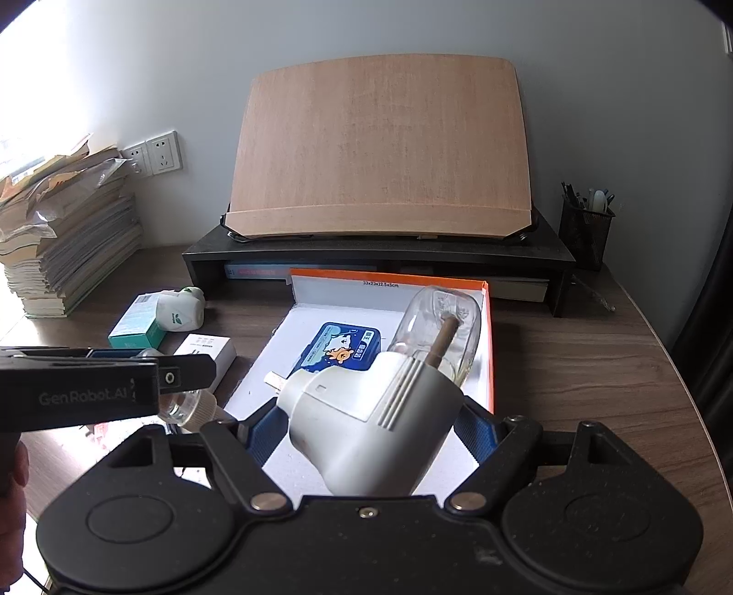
<question>Say whether the point at 122,203 is located less than 0.23 metres from the camera that shot this. True or false?</question>
<answer>false</answer>
<question>Say the depth of the point at 524,446.</question>
<answer>0.075 metres</answer>
<question>Roughly how far is the point at 511,289 from the point at 394,283 in the actual scene?</question>
<answer>0.144 metres</answer>
<question>Would the point at 339,359 be farther from the viewpoint than the point at 560,225? True or false?</question>
<answer>false</answer>
<question>Checking: how far is the point at 394,283 from my camera right now?</question>
<answer>0.373 metres</answer>
